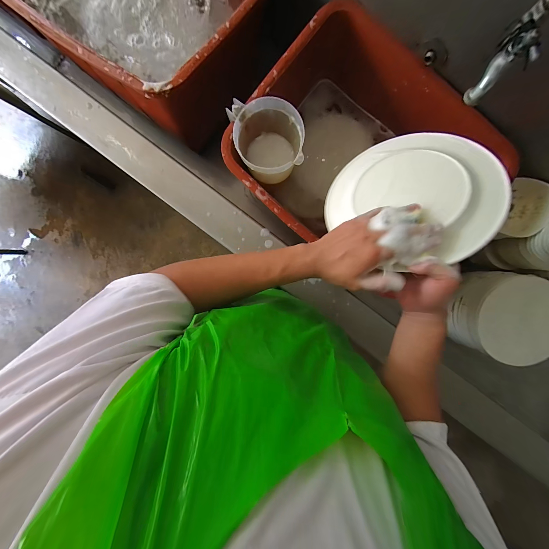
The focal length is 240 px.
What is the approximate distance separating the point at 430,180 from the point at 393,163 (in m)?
0.063

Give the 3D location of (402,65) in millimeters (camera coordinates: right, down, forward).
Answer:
(283, -461, 524)

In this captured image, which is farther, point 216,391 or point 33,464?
point 216,391

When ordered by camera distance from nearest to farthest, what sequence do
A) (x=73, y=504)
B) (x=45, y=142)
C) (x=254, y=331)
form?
(x=73, y=504), (x=254, y=331), (x=45, y=142)

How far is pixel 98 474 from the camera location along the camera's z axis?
11.8 cm

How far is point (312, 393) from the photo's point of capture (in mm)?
219

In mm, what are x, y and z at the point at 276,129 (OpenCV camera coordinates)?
(6, -352, 580)

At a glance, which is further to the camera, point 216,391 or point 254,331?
point 254,331

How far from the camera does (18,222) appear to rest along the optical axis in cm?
137.1

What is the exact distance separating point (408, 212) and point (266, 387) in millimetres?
292

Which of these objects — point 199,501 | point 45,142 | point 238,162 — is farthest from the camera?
point 45,142

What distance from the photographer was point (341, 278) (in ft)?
1.098

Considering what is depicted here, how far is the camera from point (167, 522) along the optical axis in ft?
0.396

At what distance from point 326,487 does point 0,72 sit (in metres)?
1.109

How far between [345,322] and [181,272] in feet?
1.496

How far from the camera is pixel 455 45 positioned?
18.09 inches

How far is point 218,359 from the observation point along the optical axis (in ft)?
0.672

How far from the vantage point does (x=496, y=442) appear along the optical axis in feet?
2.163

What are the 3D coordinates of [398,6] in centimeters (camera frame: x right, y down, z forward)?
(24.2, -52.1, 46.3)

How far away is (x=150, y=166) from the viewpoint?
625 mm

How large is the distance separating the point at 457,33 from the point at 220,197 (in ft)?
1.873

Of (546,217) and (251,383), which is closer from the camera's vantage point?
(251,383)

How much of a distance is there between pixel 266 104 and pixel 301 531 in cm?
62.9
